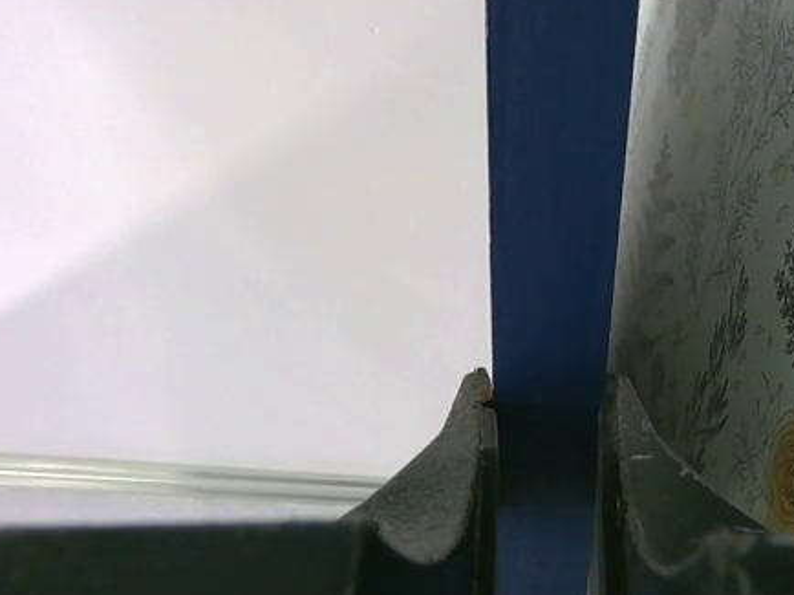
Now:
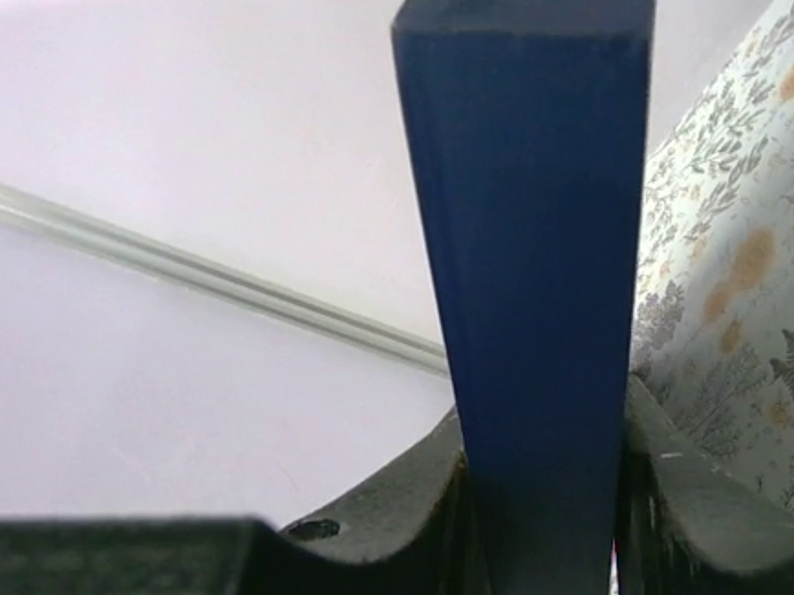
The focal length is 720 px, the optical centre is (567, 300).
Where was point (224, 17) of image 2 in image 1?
[176, 258]
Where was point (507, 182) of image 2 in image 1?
moved
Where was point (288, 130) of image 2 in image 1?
[259, 332]
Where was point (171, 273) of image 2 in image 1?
[210, 490]
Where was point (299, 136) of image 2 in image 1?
[270, 334]
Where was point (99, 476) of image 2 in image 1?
out of view
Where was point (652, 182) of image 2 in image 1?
hidden
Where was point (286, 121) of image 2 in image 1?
[255, 325]
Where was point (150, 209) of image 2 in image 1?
[179, 438]
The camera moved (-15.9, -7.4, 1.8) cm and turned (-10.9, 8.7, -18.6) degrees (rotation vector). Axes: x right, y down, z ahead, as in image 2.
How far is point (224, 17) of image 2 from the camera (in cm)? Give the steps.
Same point in image 1: (176, 258)
Lens distortion: small
Without the rotation = (176, 258) rotated by (10.9, -8.7, 18.6) degrees = (62, -56)
Shift in x = 62 − 224 = -162 px
Pixels from centre = 62 − 567 = -505 px
Depth = (focal length × move right − pixels from centre × move ahead) ÷ shift = (720 × (-15.9) − (-505) × 1.8) ÷ (-162) = (-11448 − (-909)) ÷ (-162) = -10539 ÷ (-162) = 65.1 cm
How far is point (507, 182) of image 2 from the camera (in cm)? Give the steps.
Same point in image 1: it moved, so can't triangulate
Estimated depth ≈ 6.5 cm
